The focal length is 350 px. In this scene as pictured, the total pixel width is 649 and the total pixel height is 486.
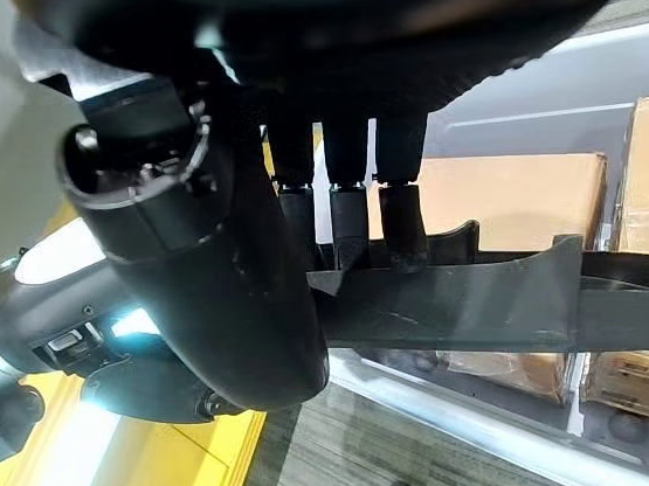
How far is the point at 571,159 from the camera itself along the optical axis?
0.438 metres

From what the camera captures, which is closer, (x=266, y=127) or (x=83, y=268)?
(x=266, y=127)

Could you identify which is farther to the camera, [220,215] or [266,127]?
[266,127]

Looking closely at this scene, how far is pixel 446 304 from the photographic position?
0.356ft

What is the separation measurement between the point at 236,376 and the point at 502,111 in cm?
47.9

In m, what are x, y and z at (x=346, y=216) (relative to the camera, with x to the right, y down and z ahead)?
(0.007, -0.009, 0.123)

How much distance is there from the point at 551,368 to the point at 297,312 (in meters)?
0.372

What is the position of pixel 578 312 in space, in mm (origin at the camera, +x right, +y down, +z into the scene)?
(72, 20, 106)

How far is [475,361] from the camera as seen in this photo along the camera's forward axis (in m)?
0.413

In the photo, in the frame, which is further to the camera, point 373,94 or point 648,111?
point 648,111

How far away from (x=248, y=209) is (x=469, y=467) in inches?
31.39

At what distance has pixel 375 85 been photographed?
6.2 centimetres

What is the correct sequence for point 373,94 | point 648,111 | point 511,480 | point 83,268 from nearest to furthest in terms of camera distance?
point 373,94, point 83,268, point 648,111, point 511,480

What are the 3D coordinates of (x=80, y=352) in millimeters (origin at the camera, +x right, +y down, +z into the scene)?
(-123, 55, 170)

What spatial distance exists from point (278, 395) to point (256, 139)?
0.205 ft

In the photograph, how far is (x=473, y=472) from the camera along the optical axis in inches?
26.36

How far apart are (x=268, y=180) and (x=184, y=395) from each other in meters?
0.165

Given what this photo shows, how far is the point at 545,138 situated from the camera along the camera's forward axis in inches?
17.27

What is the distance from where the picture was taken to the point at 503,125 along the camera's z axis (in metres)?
0.459

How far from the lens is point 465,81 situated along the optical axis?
6.3 centimetres

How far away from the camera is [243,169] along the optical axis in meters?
0.064

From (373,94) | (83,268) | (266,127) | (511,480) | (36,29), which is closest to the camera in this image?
(36,29)

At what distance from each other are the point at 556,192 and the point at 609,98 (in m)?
0.107
